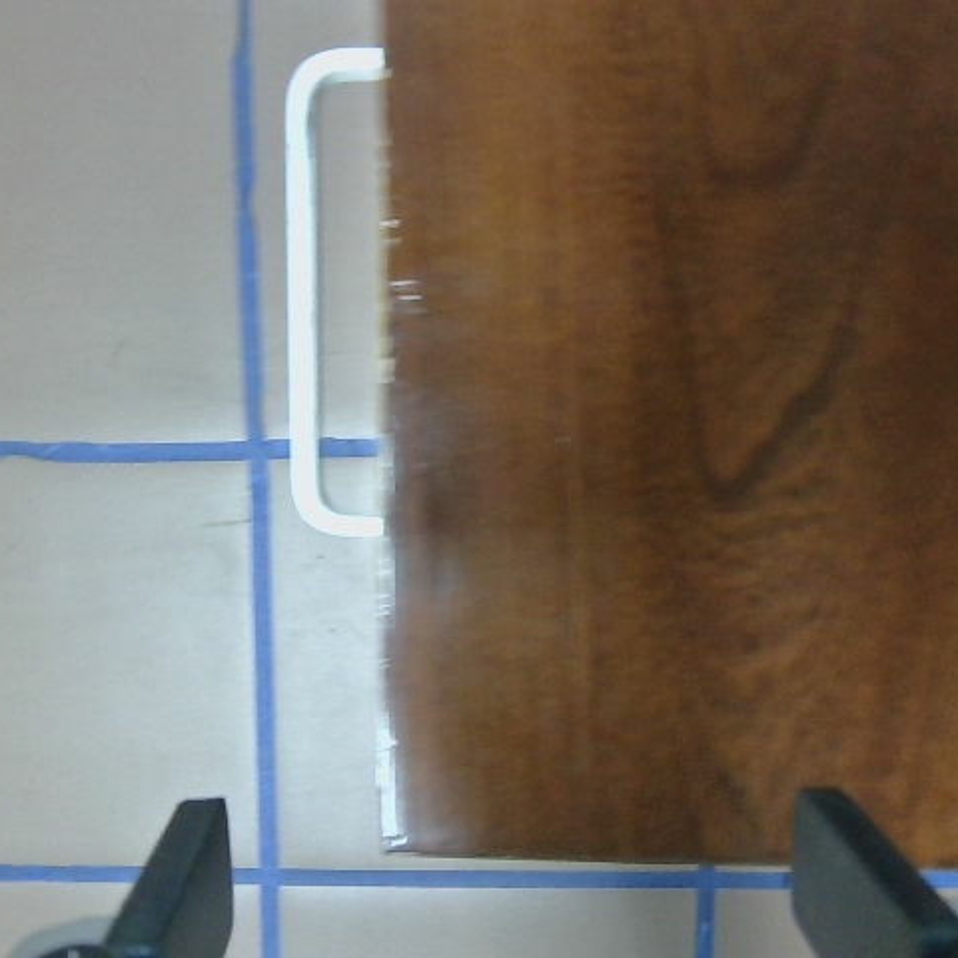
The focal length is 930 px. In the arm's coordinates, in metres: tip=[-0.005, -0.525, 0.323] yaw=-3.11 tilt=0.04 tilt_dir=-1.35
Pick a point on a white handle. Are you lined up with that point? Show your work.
White handle: at (350, 64)
Spot straight below the gripper: (480, 644)
Error right in the image: about -0.054 m
Error up in the image: about 0.246 m
Image right, in the arm's axes = (cos(yaw), sin(yaw)) = (cos(-3.11), sin(-3.11)) = (-1.000, -0.032)
Image up, in the arm's axes = (-sin(yaw), cos(yaw)) = (0.032, -1.000)
Move = error right * image right + error up * image up = -0.054 * (-1.000, -0.032) + 0.246 * (0.032, -1.000) = (0.062, -0.244) m
New position = tip + move = (-0.005, -0.525) + (0.062, -0.244) = (0.057, -0.769) m
Length of the move = sqrt(0.062^2 + (-0.244)^2) = 0.252 m
Lined up (within 0.02 m)? 0.252 >= 0.02, so no
